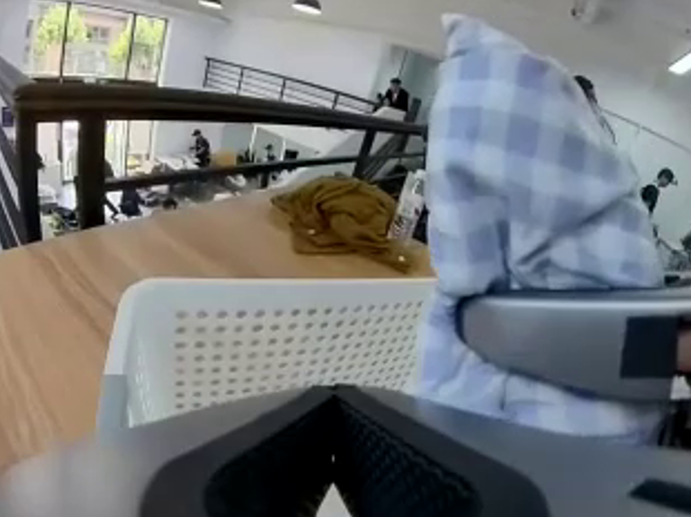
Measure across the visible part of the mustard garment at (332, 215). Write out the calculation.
Actual size ≈ 34.1 cm
Endpoints: (272, 205), (390, 226)
Size in pixels = √((390 - 272)² + (226 - 205)²) = 120 px
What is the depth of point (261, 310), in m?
0.27
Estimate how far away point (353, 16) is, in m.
5.58
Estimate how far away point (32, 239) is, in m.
0.63
